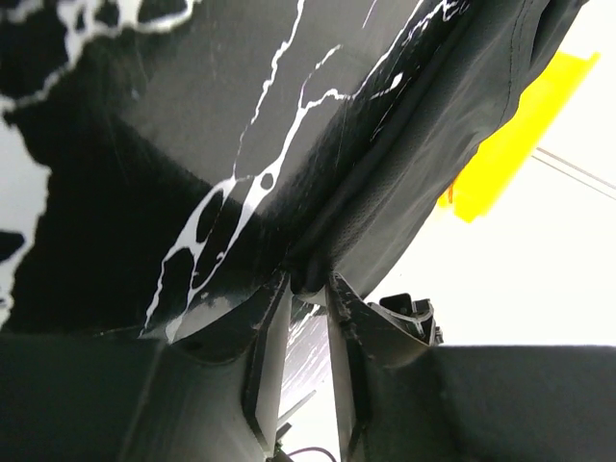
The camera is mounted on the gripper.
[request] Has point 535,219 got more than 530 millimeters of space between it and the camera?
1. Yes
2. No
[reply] 1
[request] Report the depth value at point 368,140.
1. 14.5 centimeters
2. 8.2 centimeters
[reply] 1
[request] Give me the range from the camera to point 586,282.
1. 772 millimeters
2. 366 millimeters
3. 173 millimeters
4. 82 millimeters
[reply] 1
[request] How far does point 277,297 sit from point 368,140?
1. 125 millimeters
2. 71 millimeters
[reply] 2
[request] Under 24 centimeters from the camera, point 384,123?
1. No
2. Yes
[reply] 2
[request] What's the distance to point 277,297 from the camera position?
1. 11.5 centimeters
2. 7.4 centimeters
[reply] 1
